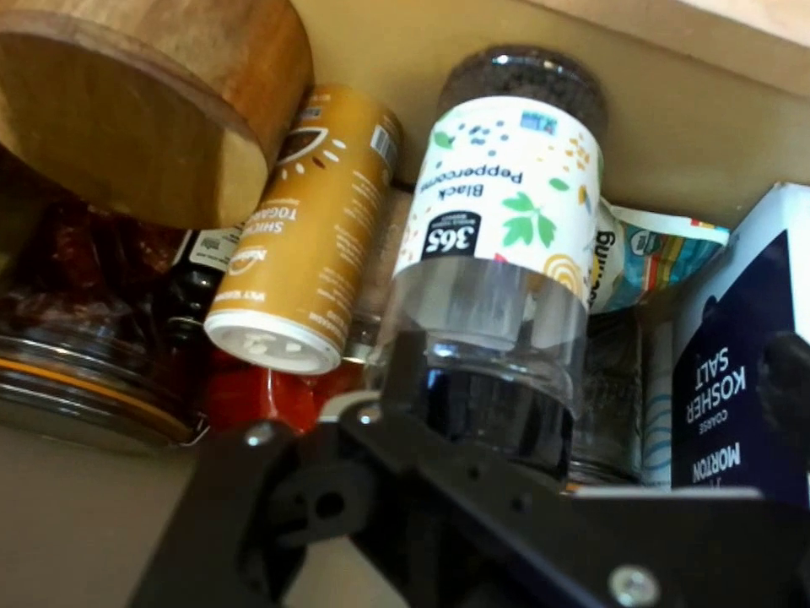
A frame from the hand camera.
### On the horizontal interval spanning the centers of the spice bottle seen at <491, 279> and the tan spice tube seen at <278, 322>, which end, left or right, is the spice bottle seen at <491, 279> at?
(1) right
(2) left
(1)

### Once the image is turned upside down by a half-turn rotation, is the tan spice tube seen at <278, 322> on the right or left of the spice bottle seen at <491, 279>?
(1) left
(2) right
(2)

